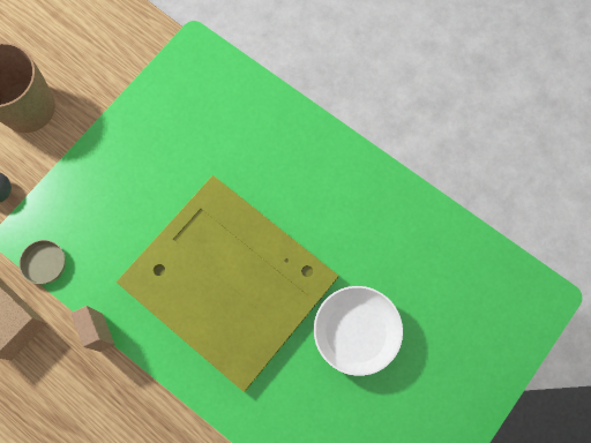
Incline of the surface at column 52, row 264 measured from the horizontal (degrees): 0
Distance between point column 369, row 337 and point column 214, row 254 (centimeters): 22.6
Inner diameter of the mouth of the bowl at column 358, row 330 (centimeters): 10.5
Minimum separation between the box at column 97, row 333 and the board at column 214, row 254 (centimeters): 4.1
